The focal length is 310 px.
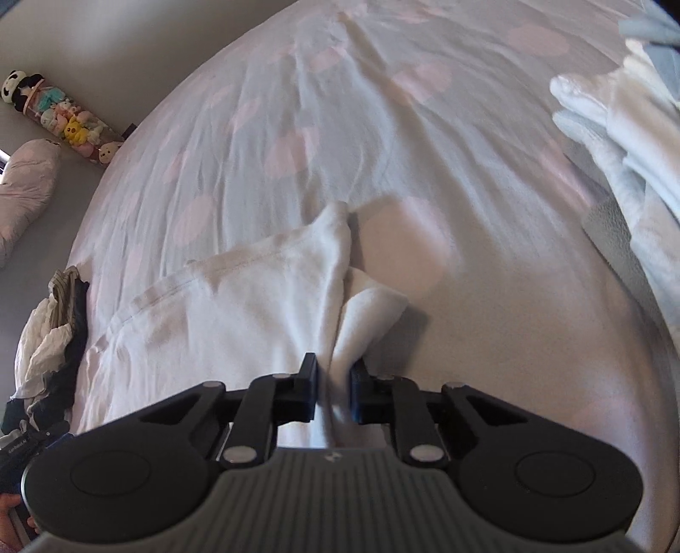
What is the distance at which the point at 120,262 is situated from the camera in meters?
0.441

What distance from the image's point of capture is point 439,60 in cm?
25.4

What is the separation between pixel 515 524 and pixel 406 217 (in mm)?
192

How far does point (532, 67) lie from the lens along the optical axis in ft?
0.643

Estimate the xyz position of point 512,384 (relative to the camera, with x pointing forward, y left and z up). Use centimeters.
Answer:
(13.6, -9.0, -4.9)

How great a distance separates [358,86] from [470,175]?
187 millimetres

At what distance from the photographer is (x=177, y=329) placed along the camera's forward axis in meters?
0.278

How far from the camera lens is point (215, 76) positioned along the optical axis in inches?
24.89

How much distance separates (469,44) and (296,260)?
0.973ft

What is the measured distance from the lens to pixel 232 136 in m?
0.395

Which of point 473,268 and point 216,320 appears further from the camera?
point 216,320

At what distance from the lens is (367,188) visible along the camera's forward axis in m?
0.234

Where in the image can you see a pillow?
(26, 186)

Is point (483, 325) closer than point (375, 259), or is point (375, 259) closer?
point (483, 325)

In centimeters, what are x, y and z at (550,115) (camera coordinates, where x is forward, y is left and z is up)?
(17.4, -16.6, 13.0)

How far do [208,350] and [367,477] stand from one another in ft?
0.751

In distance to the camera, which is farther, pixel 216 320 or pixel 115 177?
pixel 115 177

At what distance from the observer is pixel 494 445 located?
5.5 centimetres
